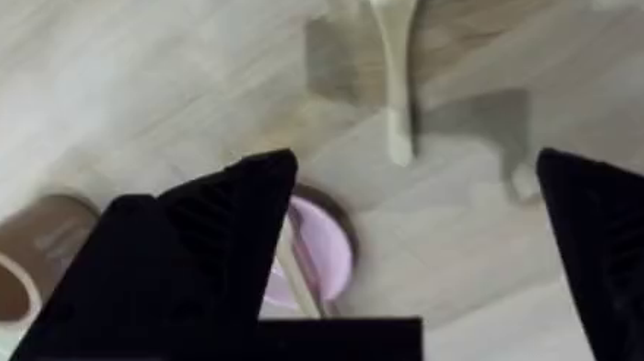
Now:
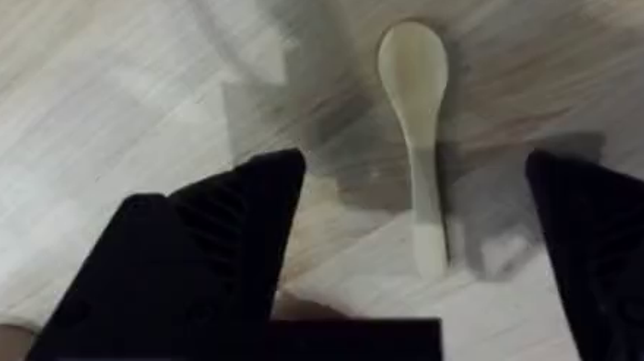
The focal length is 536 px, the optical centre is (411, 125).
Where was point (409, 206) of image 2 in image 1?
[385, 106]
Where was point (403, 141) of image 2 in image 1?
[383, 55]
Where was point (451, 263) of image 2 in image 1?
[418, 156]
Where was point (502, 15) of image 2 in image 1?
out of view
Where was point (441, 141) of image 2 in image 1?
[411, 52]
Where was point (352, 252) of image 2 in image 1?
[339, 142]
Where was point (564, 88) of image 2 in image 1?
[505, 12]
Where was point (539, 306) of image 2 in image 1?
[484, 197]
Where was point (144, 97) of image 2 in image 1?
[191, 4]
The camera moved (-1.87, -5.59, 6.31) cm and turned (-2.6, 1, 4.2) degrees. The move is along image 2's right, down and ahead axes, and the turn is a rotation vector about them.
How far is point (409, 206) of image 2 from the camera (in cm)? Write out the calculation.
Match in image 1: (385, 106)
Lens distortion: small
With the camera's turn undone = (385, 106) rotated by (2.6, -1, -4.2) degrees = (373, 84)
Shift in y = 84 - 206 = -122 px
Pixels from centre = 84 - 125 = -41 px
Depth = (focal length * move down - pixels from centre * move ahead) / shift = (536 * (-5.59) - (-41) * 6.31) / (-122) = (-2996.24 - (-258.71)) / (-122) = -2737.53 / (-122) = 22.4 cm
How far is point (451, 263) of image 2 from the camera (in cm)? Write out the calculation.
Match in image 1: (418, 156)
Lens distortion: small
With the camera's turn undone = (418, 156) rotated by (2.6, -1, -4.2) degrees = (410, 131)
Shift in y = 131 - 263 = -132 px
Pixels from centre = 131 - 125 = 6 px
Depth = (focal length * move down - pixels from centre * move ahead) / shift = (536 * (-5.59) - 6 * 6.31) / (-132) = (-2996.24 - 37.86) / (-132) = -3034.1 / (-132) = 23.0 cm
